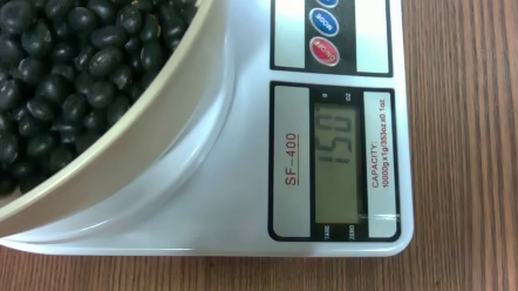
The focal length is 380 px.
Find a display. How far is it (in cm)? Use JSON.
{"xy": [336, 116], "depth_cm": 16.5}
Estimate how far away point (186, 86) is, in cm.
8.8
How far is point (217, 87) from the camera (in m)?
0.15
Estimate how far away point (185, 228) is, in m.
0.15
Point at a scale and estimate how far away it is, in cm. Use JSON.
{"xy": [280, 181], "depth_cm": 15.6}
